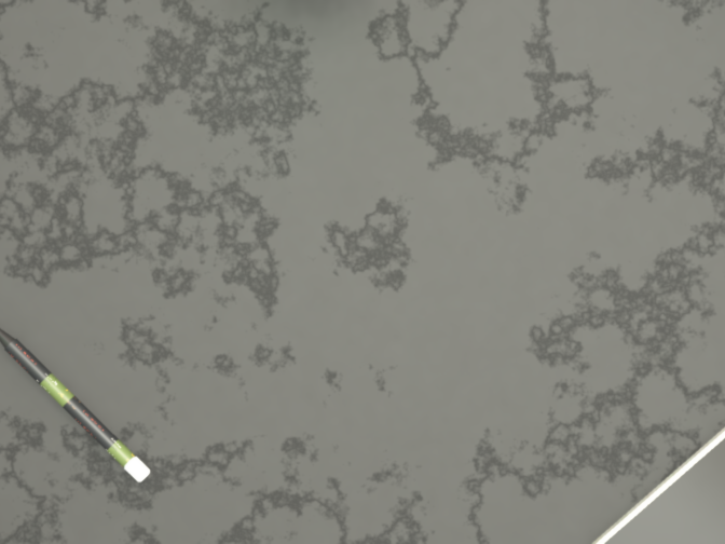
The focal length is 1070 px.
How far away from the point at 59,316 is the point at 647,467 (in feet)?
1.161

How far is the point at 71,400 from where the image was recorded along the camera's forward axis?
2.029 ft

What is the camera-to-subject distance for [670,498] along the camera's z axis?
2.028 feet

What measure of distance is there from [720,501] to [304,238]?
28.3cm

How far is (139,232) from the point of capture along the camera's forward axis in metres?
0.622

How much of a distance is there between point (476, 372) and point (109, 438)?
0.216 meters

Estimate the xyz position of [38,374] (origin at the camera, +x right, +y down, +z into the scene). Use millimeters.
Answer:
(-187, 59, 617)

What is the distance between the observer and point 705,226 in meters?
0.619

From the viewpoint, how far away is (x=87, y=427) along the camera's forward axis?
24.35 inches

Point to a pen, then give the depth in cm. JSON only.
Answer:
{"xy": [71, 404], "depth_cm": 61.8}

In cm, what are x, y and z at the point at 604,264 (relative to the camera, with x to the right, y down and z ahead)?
(14.0, -0.4, 62.1)

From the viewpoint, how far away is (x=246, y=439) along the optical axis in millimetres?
627

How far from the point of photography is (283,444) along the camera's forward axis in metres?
0.627

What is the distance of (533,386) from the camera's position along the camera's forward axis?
0.624m

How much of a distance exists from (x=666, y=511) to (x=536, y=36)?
282mm
